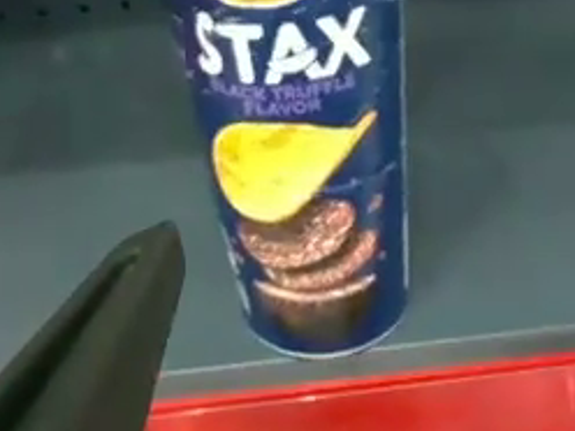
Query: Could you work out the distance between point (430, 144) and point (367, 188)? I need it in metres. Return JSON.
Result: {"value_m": 0.15}
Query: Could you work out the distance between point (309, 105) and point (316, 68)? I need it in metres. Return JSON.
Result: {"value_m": 0.01}
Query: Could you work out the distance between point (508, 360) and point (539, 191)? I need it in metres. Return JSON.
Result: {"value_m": 0.10}
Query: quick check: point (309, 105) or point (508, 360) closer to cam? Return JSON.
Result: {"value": "point (309, 105)"}
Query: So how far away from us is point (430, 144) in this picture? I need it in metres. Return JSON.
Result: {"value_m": 0.37}
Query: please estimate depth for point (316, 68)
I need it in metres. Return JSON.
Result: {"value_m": 0.20}
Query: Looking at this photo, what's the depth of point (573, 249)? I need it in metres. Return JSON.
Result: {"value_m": 0.30}
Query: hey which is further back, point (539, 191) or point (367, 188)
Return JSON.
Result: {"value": "point (539, 191)"}
